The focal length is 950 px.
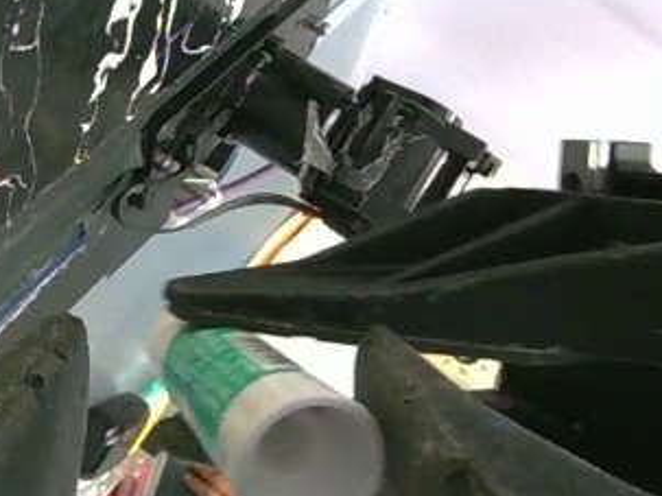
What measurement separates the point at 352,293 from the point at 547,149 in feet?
2.372

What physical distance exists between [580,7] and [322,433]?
27.32 inches

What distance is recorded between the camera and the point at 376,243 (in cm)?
18.8

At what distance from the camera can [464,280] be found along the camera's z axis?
6.08 inches

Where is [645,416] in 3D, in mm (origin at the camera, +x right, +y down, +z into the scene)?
(53, 29, 169)

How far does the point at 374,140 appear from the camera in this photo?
20.01 inches

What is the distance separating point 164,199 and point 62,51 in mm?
207

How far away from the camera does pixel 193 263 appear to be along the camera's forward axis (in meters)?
0.714

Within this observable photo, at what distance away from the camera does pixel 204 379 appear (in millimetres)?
138

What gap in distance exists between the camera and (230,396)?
0.125 metres

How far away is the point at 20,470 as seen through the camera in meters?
0.100

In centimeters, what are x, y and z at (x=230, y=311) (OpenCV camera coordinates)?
(-1.8, 1.1, 16.2)

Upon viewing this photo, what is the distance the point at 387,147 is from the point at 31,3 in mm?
239

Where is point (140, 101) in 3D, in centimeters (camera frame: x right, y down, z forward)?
(-9.2, -7.0, 44.4)

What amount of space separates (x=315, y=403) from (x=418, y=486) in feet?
0.078

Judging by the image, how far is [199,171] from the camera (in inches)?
22.62

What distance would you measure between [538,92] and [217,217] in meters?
0.306

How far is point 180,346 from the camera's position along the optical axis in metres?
0.159
